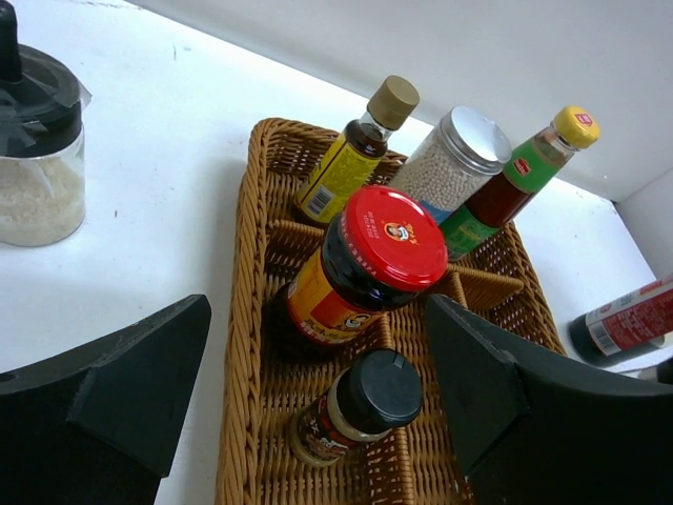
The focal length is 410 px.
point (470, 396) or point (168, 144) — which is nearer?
point (470, 396)

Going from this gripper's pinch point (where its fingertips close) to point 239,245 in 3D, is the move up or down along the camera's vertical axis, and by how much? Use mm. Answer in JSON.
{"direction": "up", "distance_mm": 26}

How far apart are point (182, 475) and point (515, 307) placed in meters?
0.32

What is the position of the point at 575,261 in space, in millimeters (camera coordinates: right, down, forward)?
(361, 5, 594)

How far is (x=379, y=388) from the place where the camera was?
19.9cm

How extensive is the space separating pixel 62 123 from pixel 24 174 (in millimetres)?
36

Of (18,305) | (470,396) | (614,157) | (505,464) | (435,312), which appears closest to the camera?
(505,464)

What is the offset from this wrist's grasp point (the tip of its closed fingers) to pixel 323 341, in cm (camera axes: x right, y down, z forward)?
(0.1, 3.8, 11.9)

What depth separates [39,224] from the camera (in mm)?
257

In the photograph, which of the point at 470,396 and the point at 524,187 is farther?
the point at 524,187

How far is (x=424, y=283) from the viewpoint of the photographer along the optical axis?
0.21 m

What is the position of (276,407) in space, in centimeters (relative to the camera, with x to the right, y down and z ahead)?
(-3.6, 10.3, 28.1)

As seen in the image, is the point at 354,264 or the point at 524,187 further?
the point at 524,187

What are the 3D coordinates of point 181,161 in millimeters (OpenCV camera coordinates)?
(-133, -87, 369)

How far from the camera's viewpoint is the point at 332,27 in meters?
0.54

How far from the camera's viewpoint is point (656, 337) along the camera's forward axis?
41.4 cm

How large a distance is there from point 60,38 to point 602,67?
0.69 metres

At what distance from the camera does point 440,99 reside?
632 mm

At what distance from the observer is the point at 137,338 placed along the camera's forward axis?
0.329 feet

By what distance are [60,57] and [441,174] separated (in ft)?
1.18

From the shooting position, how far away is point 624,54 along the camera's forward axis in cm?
57.3

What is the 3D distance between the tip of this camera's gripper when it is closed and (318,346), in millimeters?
134

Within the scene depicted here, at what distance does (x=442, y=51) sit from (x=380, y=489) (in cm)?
54.5

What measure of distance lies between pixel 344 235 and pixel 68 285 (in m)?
0.19

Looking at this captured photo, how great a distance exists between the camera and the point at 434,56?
22.51 inches

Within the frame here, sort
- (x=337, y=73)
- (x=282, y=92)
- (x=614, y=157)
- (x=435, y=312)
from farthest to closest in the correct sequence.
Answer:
(x=614, y=157) > (x=337, y=73) > (x=282, y=92) > (x=435, y=312)

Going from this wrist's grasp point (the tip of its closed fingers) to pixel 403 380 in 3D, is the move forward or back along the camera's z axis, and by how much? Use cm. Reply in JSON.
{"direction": "forward", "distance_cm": 5.8}
